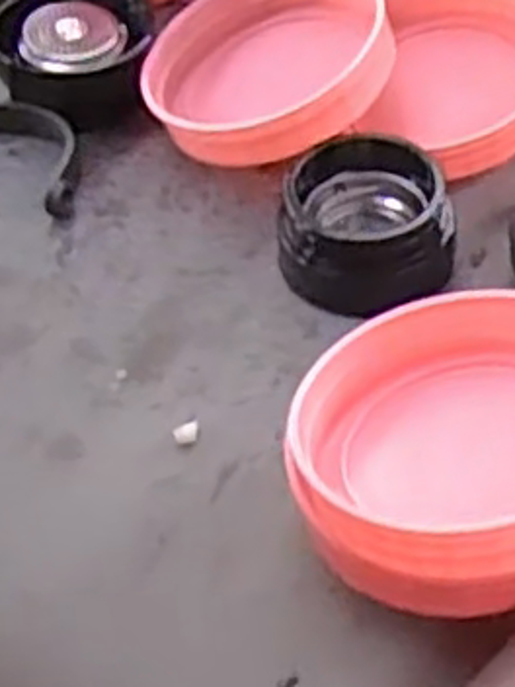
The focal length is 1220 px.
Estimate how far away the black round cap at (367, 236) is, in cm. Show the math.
Edges: (367, 134), (367, 317)
Real size ~ 6.3 cm
Apparent size = 317 - 134 = 183 px
Depth = focal length * real size / apparent size = 1220 * 6.3 / 183 = 42.0 cm
